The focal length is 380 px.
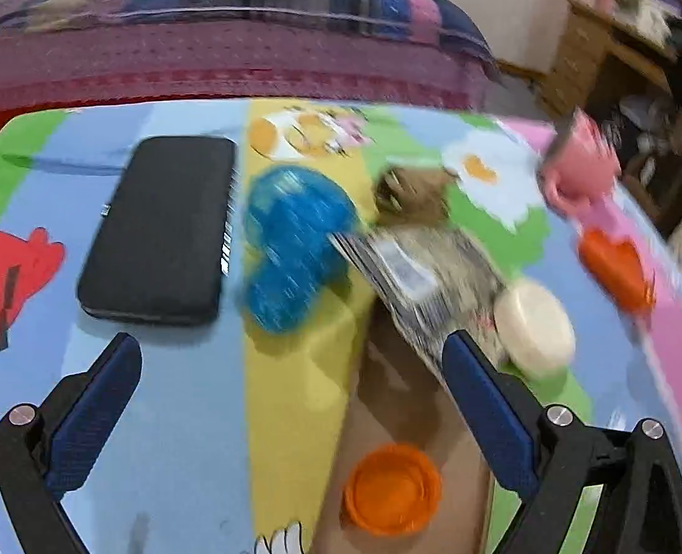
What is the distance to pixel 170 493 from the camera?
0.13 meters

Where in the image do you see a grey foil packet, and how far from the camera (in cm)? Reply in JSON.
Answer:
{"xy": [425, 283], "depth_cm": 18.3}

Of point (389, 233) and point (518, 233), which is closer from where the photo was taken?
point (389, 233)

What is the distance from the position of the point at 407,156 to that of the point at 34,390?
1.033 feet

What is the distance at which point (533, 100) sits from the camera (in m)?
2.02

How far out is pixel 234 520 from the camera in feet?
0.43

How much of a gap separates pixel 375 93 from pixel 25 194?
0.94 metres

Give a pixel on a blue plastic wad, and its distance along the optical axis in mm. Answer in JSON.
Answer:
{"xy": [295, 249], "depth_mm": 187}

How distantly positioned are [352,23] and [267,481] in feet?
3.21

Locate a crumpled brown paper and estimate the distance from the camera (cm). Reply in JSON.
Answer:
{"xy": [413, 193], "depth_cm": 23.2}

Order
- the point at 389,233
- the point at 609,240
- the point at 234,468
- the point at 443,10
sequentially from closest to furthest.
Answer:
the point at 234,468, the point at 389,233, the point at 609,240, the point at 443,10

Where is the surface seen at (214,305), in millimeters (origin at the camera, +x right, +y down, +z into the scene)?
(-64, 15, 186)

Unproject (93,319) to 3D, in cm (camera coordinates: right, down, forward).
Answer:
(-13.1, 2.7, 17.4)

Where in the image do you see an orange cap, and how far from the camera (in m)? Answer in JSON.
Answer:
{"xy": [391, 487], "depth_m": 0.140}

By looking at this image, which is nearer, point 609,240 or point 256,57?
point 609,240

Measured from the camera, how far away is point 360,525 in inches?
5.06

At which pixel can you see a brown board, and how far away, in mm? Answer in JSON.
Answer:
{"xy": [403, 400], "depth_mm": 180}

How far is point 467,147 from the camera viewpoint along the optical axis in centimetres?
34.4

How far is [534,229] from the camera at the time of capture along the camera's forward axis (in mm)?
288

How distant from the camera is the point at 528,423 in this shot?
0.242 feet

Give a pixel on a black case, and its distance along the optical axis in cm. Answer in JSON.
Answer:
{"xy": [162, 233], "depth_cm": 20.2}

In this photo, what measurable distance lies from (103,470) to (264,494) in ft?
0.24

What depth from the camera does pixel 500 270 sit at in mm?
251
